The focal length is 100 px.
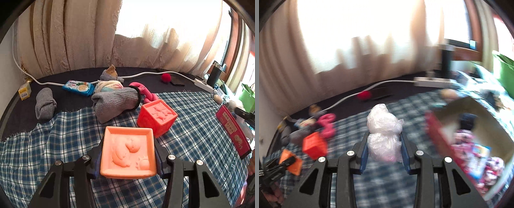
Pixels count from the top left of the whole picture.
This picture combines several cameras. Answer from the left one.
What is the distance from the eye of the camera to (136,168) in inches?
3.09

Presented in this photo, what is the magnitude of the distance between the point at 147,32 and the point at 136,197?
1.726 feet

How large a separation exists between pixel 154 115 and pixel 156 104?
0.036 metres

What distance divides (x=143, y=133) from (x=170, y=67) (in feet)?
1.751

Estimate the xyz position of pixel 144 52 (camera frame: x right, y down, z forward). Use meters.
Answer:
(0.074, -0.281, 0.394)

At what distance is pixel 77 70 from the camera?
14.36 inches

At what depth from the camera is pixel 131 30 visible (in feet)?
1.000

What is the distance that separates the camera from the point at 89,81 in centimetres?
30.8

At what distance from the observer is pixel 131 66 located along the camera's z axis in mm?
448

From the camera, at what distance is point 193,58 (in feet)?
1.340

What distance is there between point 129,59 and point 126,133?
418mm

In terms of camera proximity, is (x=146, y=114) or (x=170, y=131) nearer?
(x=146, y=114)

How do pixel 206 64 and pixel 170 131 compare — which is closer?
pixel 170 131

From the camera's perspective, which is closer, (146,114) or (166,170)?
(166,170)

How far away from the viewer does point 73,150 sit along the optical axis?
0.144m

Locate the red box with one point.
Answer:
[233,130]

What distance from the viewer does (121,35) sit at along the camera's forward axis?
0.313 meters

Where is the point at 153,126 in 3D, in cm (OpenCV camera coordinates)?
(4.2, 2.4, 16.1)
